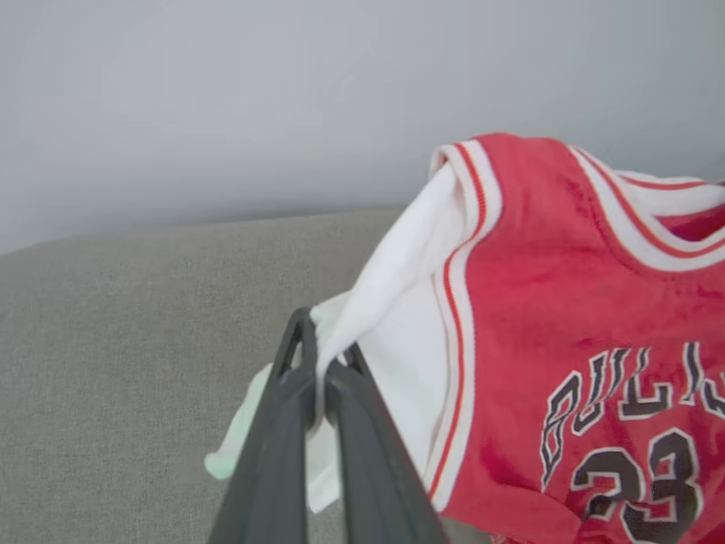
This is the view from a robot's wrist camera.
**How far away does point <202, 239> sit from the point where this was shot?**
around 35.6 cm

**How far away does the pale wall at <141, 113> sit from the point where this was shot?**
around 32.8 cm

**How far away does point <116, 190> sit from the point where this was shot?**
around 41.6 cm

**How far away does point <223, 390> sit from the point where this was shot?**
around 28.8 cm

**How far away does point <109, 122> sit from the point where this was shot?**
around 33.1 cm

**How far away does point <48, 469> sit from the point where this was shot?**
around 24.5 cm

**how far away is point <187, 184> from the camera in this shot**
around 41.9 cm

